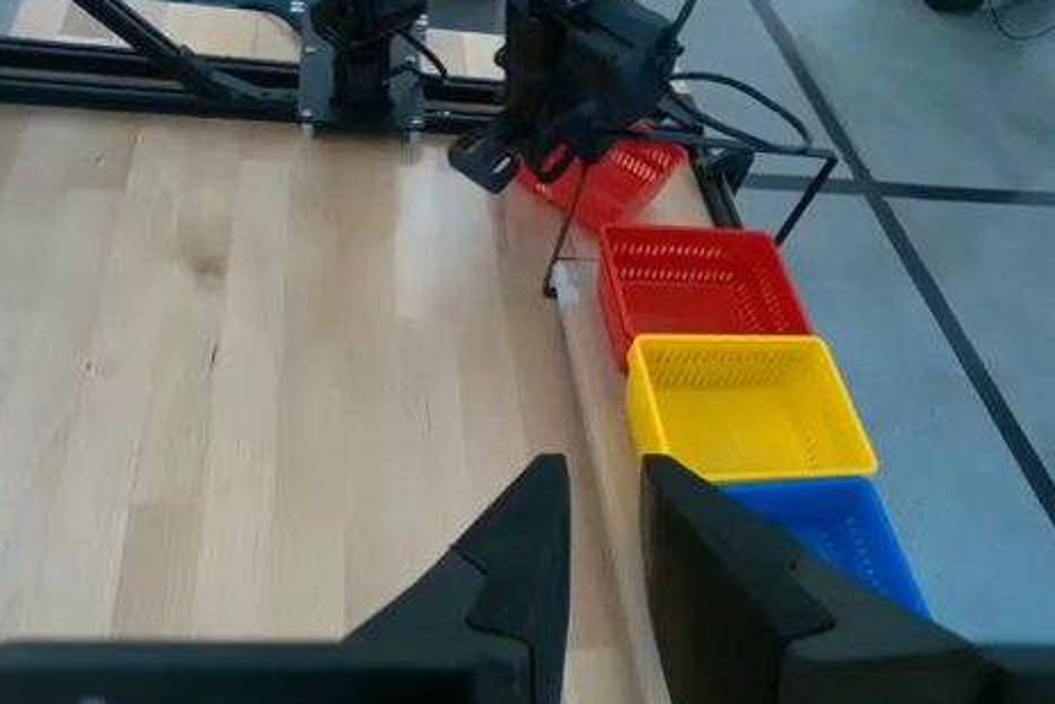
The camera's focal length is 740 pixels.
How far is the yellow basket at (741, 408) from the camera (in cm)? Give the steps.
Physical span ~ 16.3 cm
Opposite edges: (627, 408), (853, 408)
Span in the image = 853 - 627 = 226 px
Depth = focal length * physical span / span in the image = 740 * 16.3 / 226 = 53.4 cm
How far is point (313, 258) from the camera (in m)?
0.657
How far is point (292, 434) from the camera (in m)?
0.557
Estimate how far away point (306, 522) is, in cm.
52.1
